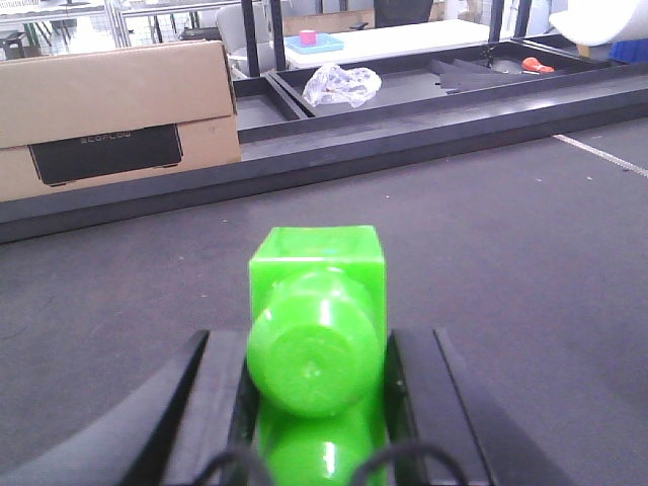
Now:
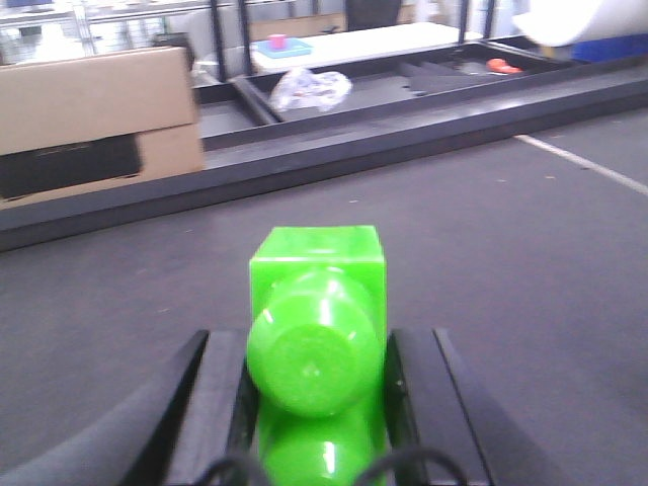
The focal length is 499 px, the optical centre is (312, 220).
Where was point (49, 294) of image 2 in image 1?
[92, 277]
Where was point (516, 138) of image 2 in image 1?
[554, 137]
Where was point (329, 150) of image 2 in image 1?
[363, 145]
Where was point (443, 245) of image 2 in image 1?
[478, 242]
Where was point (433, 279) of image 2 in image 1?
[468, 275]
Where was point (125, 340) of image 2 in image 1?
[166, 323]
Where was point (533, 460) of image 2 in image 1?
on the gripper
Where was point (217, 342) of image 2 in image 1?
on the gripper
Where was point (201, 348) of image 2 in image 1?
on the gripper
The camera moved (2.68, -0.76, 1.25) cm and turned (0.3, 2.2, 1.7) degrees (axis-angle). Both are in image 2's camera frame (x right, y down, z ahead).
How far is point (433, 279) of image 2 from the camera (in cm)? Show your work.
In image 1: (468, 275)
Lens distortion: small
Without the rotation = (468, 275) rotated by (-0.3, -2.2, -1.7) degrees = (449, 273)
Parallax in x = 449 - 433 = 16 px
Pixels from centre = 449 - 312 = 137 px
Depth = (focal length * move right - pixels from centre * move ahead) / parallax = (499 * 2.68 - 137 * 1.25) / 16 = (1337.32 - 171.25) / 16 = 1166.07 / 16 = 72.9 cm
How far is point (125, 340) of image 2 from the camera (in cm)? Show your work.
In image 1: (166, 323)
Lens distortion: small
Without the rotation = (166, 323) rotated by (-0.3, -2.2, -1.7) degrees = (148, 332)
Parallax in x = 148 - 125 = 23 px
Pixels from centre = 148 - 312 = -164 px
Depth = (focal length * move right - pixels from centre * move ahead) / parallax = (499 * 2.68 - (-164) * 1.25) / 23 = (1337.32 - (-205)) / 23 = 1542.32 / 23 = 67.1 cm
